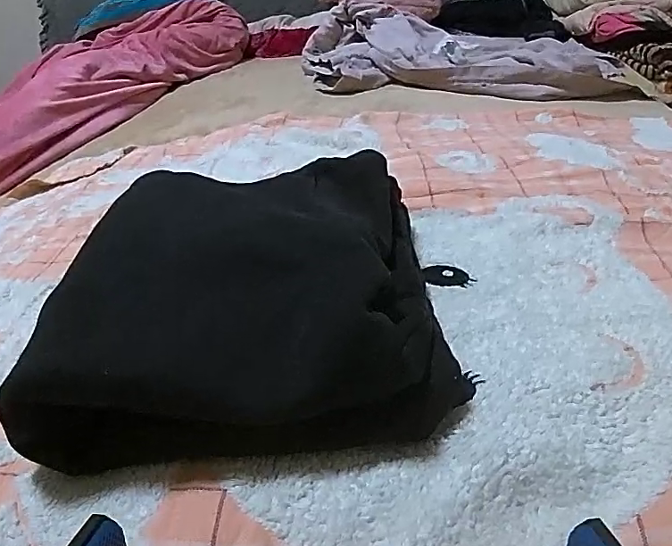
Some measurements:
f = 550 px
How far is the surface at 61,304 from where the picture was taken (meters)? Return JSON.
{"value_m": 0.24}
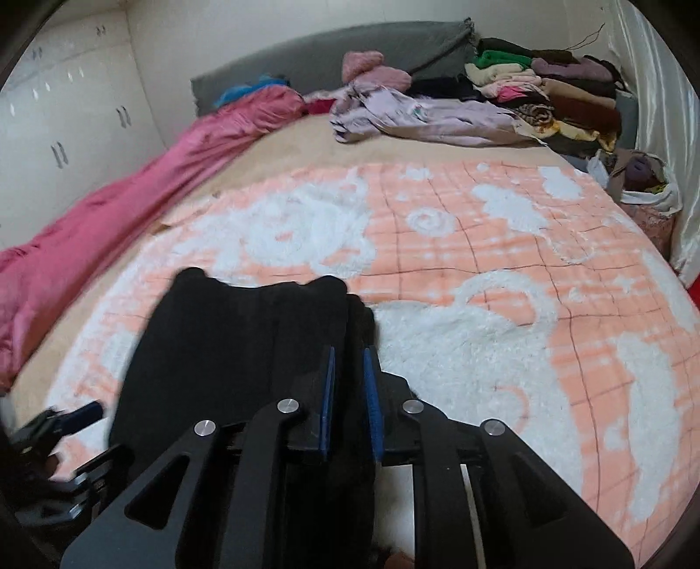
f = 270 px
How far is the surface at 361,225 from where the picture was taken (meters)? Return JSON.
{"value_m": 0.33}
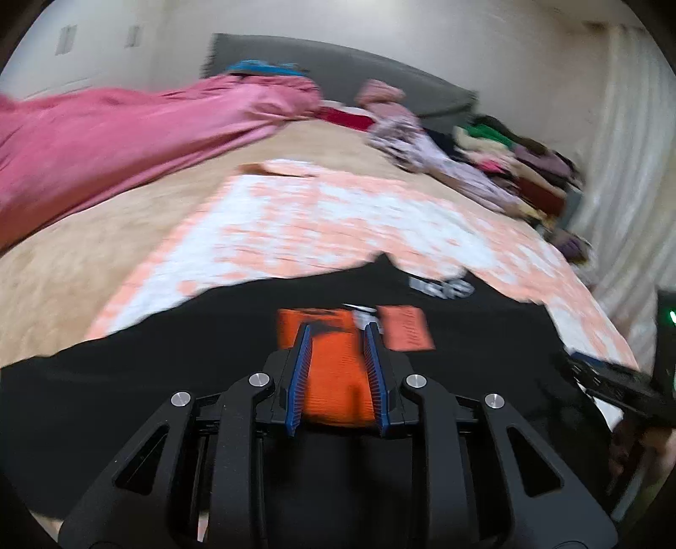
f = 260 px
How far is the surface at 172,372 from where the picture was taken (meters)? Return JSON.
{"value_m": 0.13}
